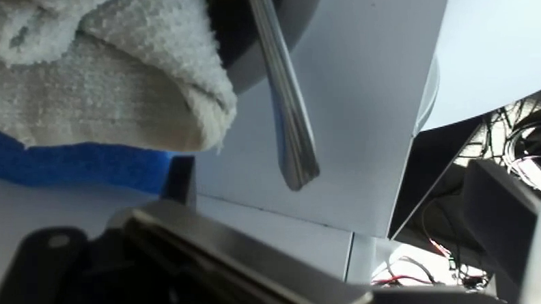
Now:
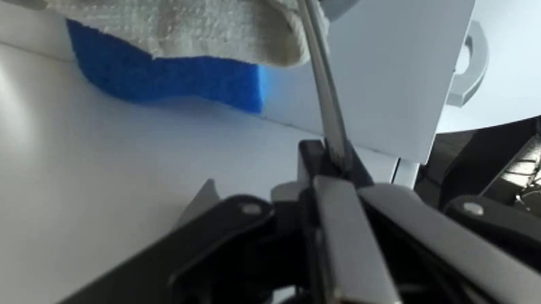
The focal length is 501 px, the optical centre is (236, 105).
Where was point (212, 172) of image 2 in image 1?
hidden
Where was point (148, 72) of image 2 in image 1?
[31, 157]
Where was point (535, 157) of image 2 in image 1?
[481, 139]
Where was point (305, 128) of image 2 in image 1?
[238, 201]
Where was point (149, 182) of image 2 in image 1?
out of view
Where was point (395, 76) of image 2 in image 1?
[337, 141]
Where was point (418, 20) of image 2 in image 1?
[358, 78]
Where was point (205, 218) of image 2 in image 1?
on the gripper
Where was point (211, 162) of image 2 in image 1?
hidden
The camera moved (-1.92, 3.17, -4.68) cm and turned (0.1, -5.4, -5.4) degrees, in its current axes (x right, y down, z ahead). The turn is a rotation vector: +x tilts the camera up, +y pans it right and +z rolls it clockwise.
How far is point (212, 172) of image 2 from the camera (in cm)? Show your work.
In image 1: hidden, so can't triangulate
Depth by eye ≈ 24.4 cm
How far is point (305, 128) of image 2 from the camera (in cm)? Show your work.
In image 1: (238, 201)
Lens distortion: small
Corrected for the turn = (238, 201) rotated by (-0.1, 5.4, 5.4) degrees = (276, 204)
Disparity in y = 204 − 128 = 76 px
Pixels from centre = 204 − 105 = 99 px
Depth = (focal length × move down − pixels from centre × move ahead) / disparity = (501 × 3.17 − 99 × (-4.68)) / 76 = (1588.17 − (-463.32)) / 76 = 2051.49 / 76 = 27.0 cm
